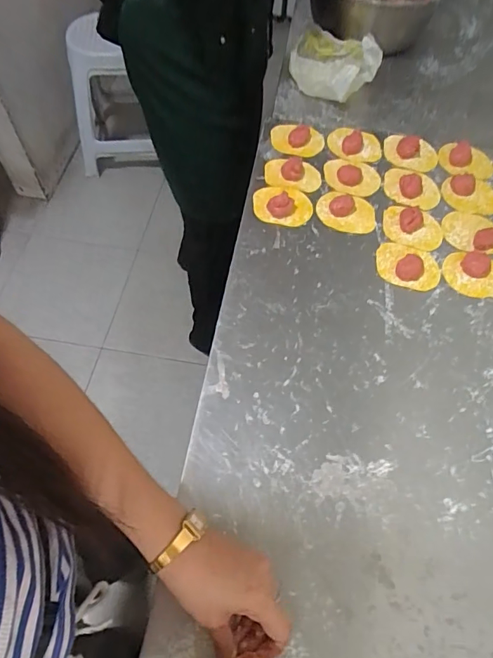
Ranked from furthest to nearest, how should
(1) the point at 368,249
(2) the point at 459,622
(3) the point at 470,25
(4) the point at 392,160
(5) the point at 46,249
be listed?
(5) the point at 46,249 → (3) the point at 470,25 → (4) the point at 392,160 → (1) the point at 368,249 → (2) the point at 459,622

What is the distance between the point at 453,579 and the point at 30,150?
6.326ft

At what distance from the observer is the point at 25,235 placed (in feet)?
5.404

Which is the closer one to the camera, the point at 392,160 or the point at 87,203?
the point at 392,160

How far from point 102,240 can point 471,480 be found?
4.638 ft

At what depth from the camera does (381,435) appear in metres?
0.506

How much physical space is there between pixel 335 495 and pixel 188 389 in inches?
36.59

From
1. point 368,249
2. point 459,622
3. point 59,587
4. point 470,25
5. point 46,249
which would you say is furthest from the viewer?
point 46,249

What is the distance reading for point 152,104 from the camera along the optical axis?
0.898 m

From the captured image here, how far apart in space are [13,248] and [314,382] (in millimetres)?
1449

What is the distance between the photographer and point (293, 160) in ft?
2.308

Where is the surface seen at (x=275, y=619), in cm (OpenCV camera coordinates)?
(2.3, 23.1, 36.8)

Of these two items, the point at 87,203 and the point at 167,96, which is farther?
the point at 87,203

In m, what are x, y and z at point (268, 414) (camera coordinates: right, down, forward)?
(0.025, 0.096, 0.517)

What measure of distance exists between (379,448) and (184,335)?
0.998 meters

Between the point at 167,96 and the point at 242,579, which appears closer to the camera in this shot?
the point at 242,579

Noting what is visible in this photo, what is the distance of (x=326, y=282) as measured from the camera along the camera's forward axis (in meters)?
0.608

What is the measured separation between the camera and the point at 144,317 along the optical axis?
1498 mm

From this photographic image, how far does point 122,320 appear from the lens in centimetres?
150.3

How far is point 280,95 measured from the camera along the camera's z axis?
0.799 meters

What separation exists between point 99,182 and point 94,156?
0.098 m

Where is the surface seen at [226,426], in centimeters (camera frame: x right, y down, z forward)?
(-2.2, 10.8, 50.9)

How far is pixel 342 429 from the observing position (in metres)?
0.509
